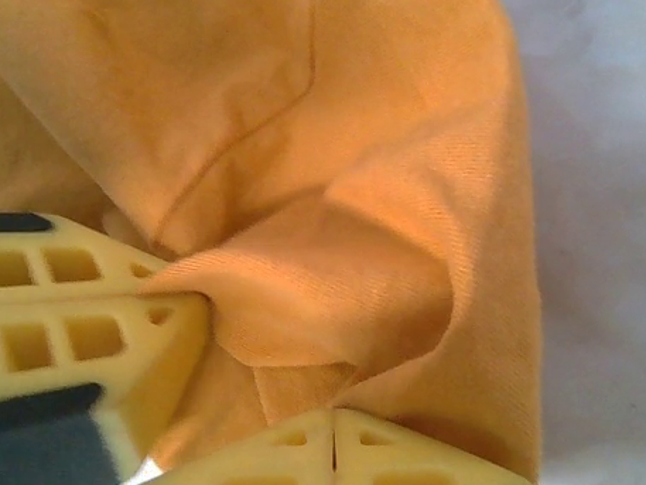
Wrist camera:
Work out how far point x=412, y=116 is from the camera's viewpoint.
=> 116 millimeters
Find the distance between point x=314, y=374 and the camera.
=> 113 millimeters
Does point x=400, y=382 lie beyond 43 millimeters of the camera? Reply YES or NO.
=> YES
